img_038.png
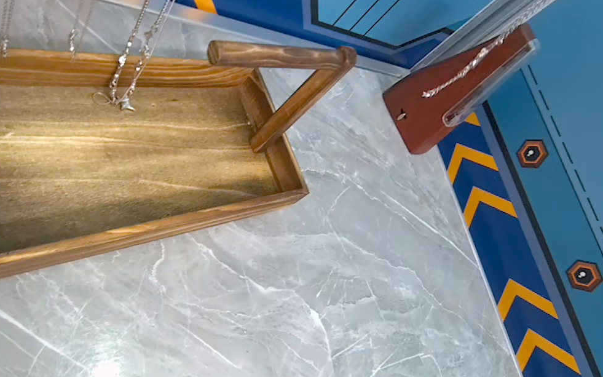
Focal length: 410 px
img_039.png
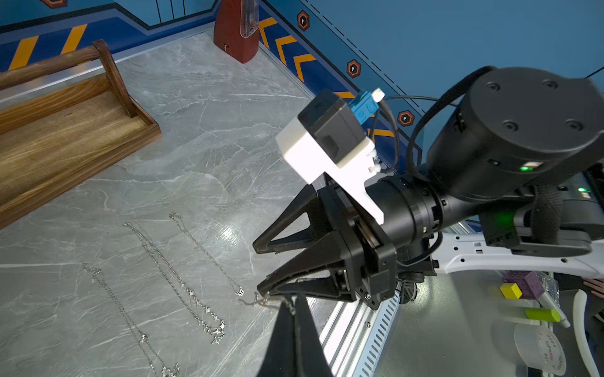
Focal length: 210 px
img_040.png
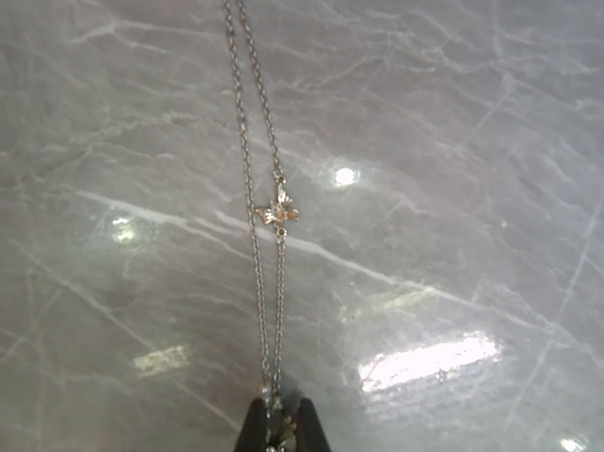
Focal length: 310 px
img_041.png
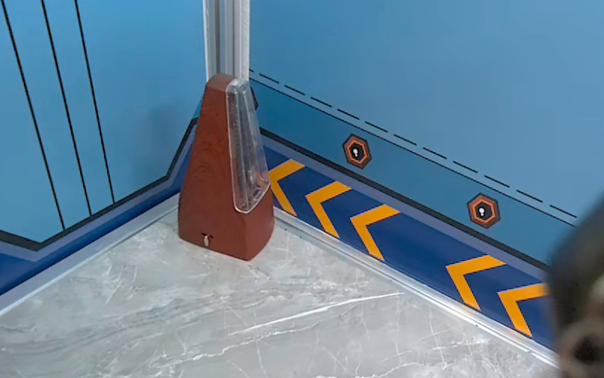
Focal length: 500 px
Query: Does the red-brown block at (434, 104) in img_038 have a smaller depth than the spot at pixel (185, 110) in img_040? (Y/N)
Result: N
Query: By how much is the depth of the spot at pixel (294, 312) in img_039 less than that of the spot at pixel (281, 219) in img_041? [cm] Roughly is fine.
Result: 69 cm
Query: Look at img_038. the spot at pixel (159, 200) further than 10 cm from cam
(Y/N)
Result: Y
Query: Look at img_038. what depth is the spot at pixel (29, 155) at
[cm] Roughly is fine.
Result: 31 cm
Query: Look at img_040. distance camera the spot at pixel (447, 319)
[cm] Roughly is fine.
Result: 10 cm
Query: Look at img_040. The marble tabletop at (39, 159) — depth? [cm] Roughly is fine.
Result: 9 cm
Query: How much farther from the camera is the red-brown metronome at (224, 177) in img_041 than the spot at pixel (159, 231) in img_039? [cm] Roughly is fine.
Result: 26 cm
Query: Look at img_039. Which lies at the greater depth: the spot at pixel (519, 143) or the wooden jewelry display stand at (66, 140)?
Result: The wooden jewelry display stand at (66, 140)
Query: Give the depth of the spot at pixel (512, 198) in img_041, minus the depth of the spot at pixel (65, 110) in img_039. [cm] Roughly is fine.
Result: 20 cm
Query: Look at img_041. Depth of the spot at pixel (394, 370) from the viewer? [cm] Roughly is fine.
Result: 55 cm
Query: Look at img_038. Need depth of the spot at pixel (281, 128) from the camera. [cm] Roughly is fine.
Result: 44 cm
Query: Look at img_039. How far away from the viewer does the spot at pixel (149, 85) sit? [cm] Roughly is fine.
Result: 48 cm
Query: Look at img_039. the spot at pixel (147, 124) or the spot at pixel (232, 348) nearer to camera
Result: The spot at pixel (232, 348)
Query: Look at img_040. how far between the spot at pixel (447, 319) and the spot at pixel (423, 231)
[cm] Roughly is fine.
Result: 3 cm
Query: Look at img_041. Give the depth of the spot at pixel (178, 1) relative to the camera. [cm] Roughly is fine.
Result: 72 cm
